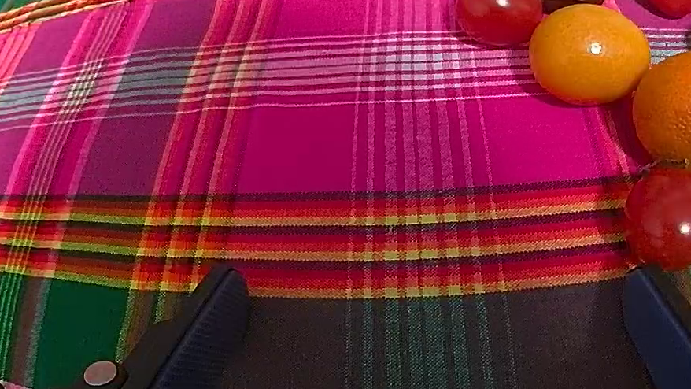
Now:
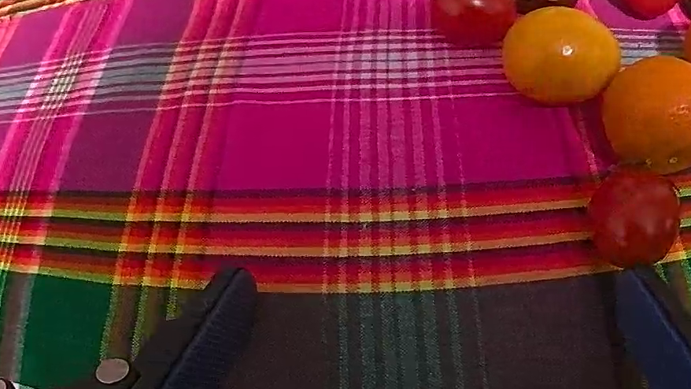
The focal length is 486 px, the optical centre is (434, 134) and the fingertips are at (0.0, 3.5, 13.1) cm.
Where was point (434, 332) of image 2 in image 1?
[462, 338]
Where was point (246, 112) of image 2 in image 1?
[268, 115]
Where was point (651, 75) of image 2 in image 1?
[682, 71]
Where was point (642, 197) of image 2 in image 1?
[679, 196]
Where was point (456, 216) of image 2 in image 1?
[485, 219]
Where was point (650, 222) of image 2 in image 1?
[688, 221]
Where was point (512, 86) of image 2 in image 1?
[540, 86]
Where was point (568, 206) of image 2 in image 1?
[599, 207]
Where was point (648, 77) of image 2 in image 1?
[678, 74]
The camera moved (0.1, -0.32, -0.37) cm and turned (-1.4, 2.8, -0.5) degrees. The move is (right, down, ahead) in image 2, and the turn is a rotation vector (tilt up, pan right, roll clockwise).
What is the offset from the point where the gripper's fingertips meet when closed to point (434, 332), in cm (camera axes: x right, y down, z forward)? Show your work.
Same point in image 1: (462, 338)
Lens distortion: small
Corrected for the turn = (462, 338) rotated by (1.4, -2.8, 0.5) degrees = (436, 324)
Shift in y = 324 - 332 = -8 px, too small to triangulate
Estimated depth ≈ 11.5 cm
Right of the camera ≈ 0.0 cm
Down from the camera ≈ 5.0 cm
From the fingertips = (right, down, depth) - fingertips = (0.0, 5.0, 11.5) - (0.0, 3.5, 13.1) = (0.0, 1.5, -1.6) cm
Between the fingers? maybe
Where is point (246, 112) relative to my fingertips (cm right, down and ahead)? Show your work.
Same point in image 1: (268, 115)
Lens distortion: small
Corrected for the turn = (268, 115) rotated by (1.4, -2.8, 0.5) degrees = (241, 101)
Shift in y = 101 - 112 = -11 px
Pixels from centre = 101 - 134 = -33 px
Depth = (focal length × move down - pixels from centre × move ahead) / shift = (486 × (-0.32) - (-33) × (-0.37)) / (-11) = (-155.52 - 12.21) / (-11) = -167.73 / (-11) = 15.2 cm
Right of the camera ≈ -6.3 cm
Down from the camera ≈ -0.7 cm
From the fingertips = (right, down, depth) - fingertips = (-6.3, -0.7, 15.2) - (0.0, 3.5, 13.1) = (-6.3, -4.2, 2.1) cm
Between the fingers? no
